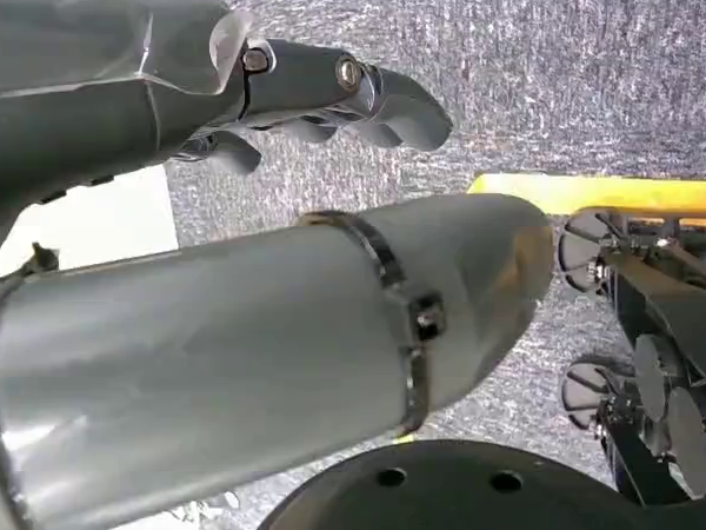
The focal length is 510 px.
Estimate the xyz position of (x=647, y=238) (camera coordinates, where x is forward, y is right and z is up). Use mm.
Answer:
(474, 260, 23)

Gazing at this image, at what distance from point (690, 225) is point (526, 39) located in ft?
0.750

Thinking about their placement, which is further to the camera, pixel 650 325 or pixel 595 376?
pixel 595 376

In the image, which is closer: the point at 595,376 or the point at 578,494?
the point at 578,494

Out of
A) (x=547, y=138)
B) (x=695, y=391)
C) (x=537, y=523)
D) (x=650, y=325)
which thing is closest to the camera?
(x=537, y=523)

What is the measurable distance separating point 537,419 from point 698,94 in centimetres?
37.0

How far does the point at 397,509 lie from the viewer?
13.5 cm

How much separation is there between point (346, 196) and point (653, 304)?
0.419m

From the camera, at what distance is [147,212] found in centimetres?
91.1

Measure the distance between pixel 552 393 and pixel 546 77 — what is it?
34.0cm

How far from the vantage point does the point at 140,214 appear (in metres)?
0.907

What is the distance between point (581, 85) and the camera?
49.8 cm

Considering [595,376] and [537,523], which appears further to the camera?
[595,376]

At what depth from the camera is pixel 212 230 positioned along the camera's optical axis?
0.888m

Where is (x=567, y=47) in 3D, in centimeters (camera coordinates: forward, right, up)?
(49.7, 20.1, 20.4)

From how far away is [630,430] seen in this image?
1.612 feet

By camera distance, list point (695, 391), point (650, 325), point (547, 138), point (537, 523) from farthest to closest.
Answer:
point (547, 138), point (650, 325), point (695, 391), point (537, 523)

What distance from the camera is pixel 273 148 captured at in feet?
2.467

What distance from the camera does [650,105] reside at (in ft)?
1.547

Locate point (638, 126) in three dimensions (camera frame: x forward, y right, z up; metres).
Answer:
(0.480, 0.256, 0.125)

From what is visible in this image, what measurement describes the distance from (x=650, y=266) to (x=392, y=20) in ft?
1.233

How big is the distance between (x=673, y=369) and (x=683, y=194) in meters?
0.246

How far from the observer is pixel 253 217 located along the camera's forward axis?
818 millimetres
